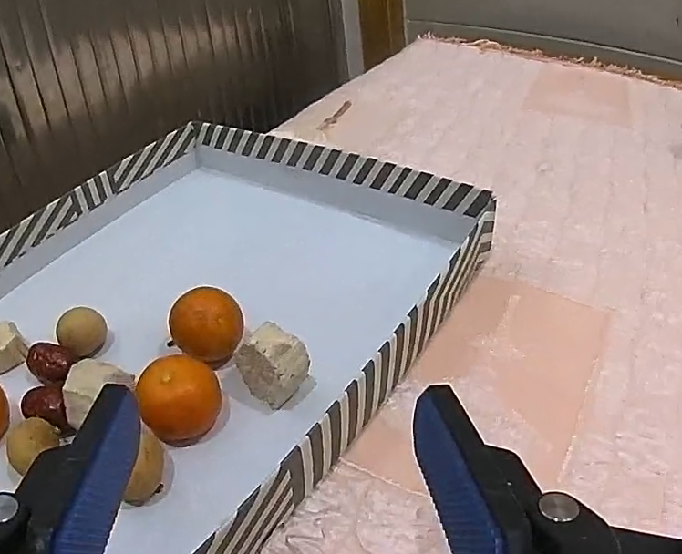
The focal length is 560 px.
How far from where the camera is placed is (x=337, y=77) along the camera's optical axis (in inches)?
30.98

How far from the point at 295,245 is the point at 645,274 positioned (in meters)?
0.203

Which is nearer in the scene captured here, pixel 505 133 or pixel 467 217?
pixel 467 217

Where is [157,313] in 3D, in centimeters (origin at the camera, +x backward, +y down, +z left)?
(-27.8, 2.0, 9.4)

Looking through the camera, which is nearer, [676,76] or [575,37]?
[676,76]

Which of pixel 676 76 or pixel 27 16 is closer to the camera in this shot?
pixel 27 16

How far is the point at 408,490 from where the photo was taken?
0.196m

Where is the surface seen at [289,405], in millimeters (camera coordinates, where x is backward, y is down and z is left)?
(-230, 54, 21)

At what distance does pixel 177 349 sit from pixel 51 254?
125 mm

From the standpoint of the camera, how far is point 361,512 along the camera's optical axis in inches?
7.48

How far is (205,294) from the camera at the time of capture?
23.9cm

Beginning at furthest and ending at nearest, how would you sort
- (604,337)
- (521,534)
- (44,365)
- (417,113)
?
(417,113) > (604,337) > (44,365) > (521,534)

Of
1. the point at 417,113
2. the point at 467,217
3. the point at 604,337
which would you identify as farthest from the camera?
the point at 417,113

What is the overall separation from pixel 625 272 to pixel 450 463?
0.238 m

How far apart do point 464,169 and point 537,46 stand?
47.1cm

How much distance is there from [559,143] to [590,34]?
401 millimetres

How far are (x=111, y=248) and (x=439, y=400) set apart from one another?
0.892 ft

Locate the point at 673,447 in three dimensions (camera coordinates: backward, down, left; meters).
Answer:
(-0.197, 0.071, -0.141)

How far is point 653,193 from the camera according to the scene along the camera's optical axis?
0.351 meters

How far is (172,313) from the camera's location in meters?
0.238

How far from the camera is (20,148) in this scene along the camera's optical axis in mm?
399

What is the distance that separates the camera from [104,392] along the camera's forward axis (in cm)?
10.9

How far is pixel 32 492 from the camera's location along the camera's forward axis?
76mm
